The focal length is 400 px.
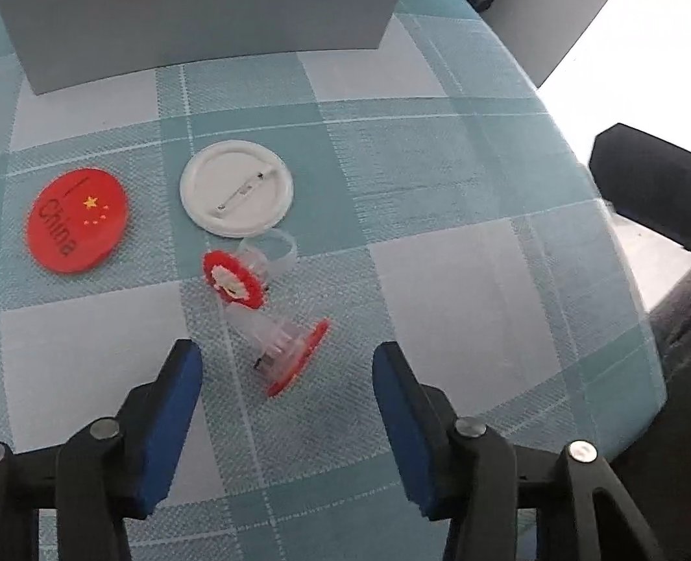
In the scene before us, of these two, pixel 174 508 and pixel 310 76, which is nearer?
pixel 174 508

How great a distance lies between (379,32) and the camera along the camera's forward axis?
181mm

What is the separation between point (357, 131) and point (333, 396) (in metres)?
0.112

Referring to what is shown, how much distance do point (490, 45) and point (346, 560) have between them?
0.295 meters

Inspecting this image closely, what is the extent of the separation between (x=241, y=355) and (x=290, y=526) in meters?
0.062

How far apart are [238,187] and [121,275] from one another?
0.054 m

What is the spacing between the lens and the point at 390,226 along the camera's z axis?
0.159 metres

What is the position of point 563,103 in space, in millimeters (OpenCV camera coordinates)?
(289, -216, 422)

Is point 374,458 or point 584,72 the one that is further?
point 584,72

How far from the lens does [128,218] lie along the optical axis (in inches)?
5.10

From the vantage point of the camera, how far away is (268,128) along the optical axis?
0.158 meters

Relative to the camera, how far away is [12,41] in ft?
0.321

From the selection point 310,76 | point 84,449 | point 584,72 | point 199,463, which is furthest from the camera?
point 584,72

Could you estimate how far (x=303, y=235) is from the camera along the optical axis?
0.147 meters

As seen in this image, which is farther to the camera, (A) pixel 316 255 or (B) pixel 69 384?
(A) pixel 316 255

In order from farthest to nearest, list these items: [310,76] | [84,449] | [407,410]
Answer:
[310,76] > [407,410] > [84,449]

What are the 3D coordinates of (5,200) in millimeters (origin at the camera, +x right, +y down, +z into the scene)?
(-135, -31, 115)

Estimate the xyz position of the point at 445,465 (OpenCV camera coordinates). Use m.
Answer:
(0.021, 0.037, 0.073)

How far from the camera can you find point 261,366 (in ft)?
0.401

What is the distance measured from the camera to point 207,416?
11.8 centimetres

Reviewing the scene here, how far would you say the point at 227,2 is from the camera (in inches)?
5.26

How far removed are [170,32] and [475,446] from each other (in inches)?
7.26

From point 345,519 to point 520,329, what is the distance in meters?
0.103
